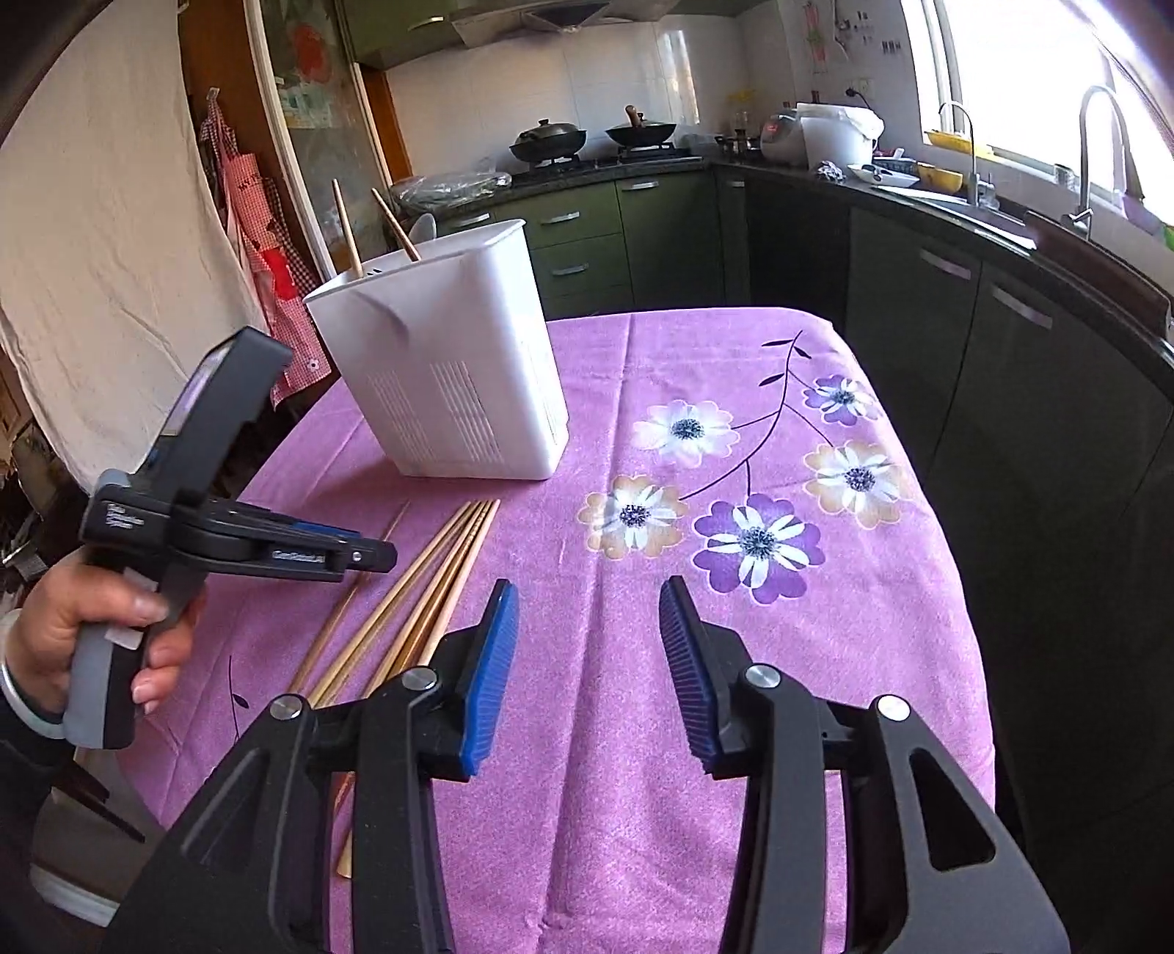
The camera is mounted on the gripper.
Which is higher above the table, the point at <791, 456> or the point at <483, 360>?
point at <483, 360>
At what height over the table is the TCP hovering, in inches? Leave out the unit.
3.2
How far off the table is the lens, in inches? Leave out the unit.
7.7
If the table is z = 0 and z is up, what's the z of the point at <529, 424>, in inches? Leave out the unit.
1.9
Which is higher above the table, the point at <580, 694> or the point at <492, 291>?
point at <492, 291>
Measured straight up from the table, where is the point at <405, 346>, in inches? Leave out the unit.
4.4
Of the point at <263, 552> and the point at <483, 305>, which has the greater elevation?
point at <483, 305>
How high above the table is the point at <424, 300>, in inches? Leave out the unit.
5.4
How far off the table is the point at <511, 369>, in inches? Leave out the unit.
3.4
